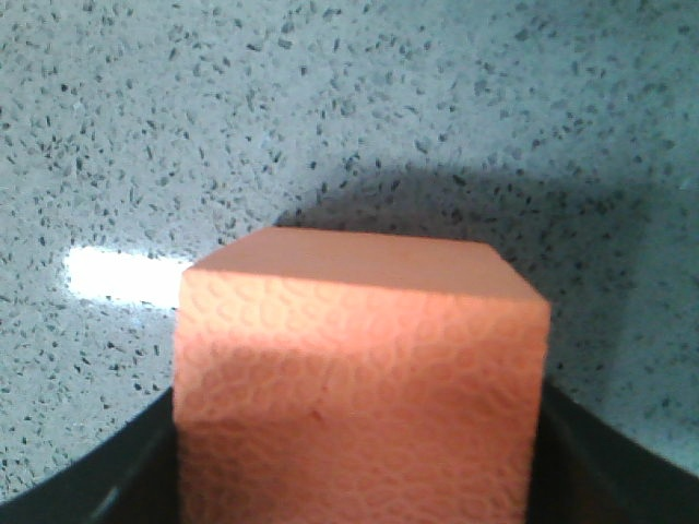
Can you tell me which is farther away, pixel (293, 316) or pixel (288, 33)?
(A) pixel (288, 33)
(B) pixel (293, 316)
(A) pixel (288, 33)
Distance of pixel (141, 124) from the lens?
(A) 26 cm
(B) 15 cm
(B) 15 cm
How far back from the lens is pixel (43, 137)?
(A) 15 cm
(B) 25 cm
(A) 15 cm
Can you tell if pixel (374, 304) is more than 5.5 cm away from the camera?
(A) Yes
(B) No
(A) Yes
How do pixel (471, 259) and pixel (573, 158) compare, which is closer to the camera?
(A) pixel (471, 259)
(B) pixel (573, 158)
(A) pixel (471, 259)
